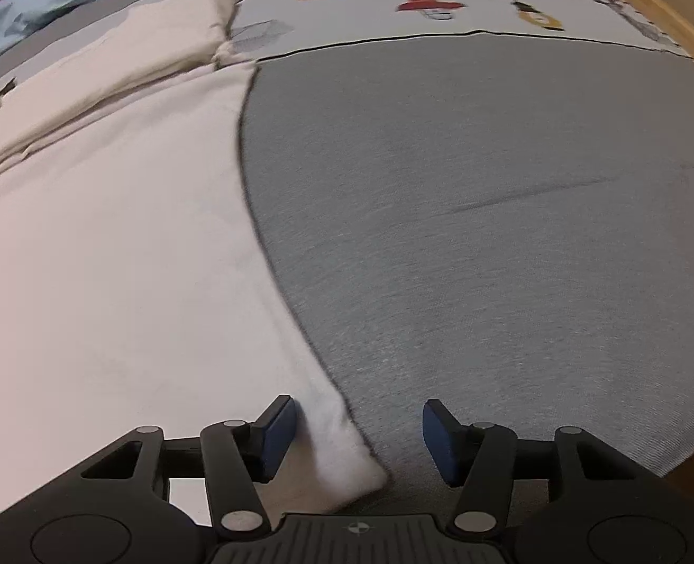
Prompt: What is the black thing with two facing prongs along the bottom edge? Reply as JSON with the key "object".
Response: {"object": "gripper"}

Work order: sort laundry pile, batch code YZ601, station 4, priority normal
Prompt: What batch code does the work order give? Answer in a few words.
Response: YZ601

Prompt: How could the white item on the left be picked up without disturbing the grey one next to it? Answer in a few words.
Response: Pinch its edge, lift gently

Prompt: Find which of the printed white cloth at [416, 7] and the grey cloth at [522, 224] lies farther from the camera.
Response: printed white cloth

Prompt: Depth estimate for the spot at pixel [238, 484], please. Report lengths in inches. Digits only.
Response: 2.6

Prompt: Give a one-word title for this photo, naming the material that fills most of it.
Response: Fabric

